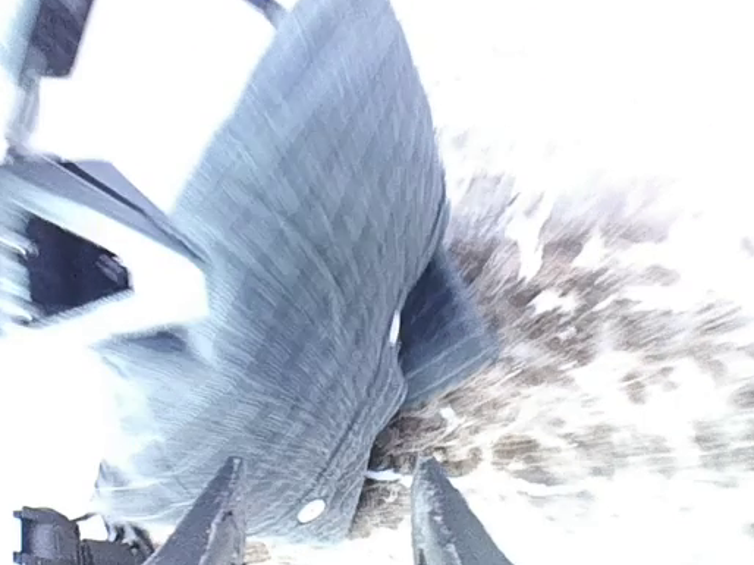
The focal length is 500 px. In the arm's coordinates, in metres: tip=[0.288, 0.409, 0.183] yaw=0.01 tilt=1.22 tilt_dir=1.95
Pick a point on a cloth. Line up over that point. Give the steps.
Cloth: at (299, 301)
Spot straight below the gripper: (590, 483)
Offset right in the image ≈ -0.039 m
Offset up in the image ≈ 0.064 m
Image right, in the arm's axes = (cos(yaw), sin(yaw)) = (cos(0.01), sin(0.01)) = (1.000, 0.010)
Image up, in the arm's axes = (-sin(yaw), cos(yaw)) = (-0.010, 1.000)
Move = offset right · image right + offset up · image up = -0.039 · (1.000, 0.010) + 0.064 · (-0.010, 1.000) = (-0.040, 0.064) m
New position = tip + move = (0.288, 0.409) + (-0.040, 0.064) = (0.248, 0.473) m
Distance to move = √((-0.040)² + 0.064²) = 0.075 m
Lined up before the move (within 0.02 m)? 0.075 ≥ 0.02, so no
